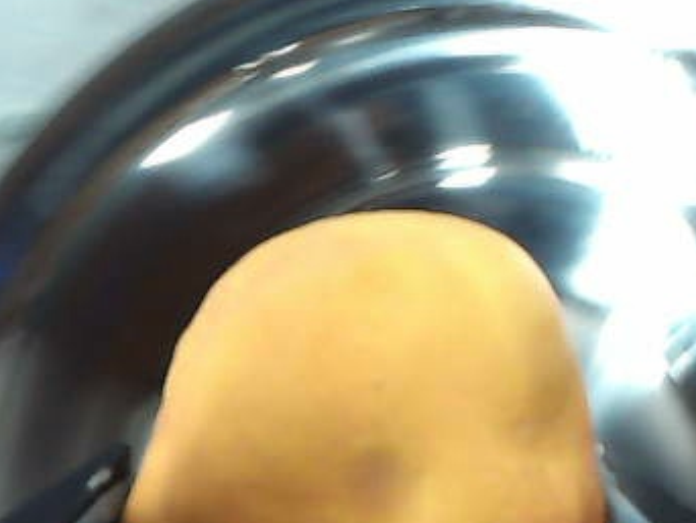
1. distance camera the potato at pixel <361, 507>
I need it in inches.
~3.7 inches
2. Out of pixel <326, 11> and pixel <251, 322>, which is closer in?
pixel <251, 322>
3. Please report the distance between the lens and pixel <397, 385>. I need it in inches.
~3.9 inches
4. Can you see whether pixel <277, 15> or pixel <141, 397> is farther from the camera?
pixel <141, 397>
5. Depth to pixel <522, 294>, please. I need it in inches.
~4.3 inches
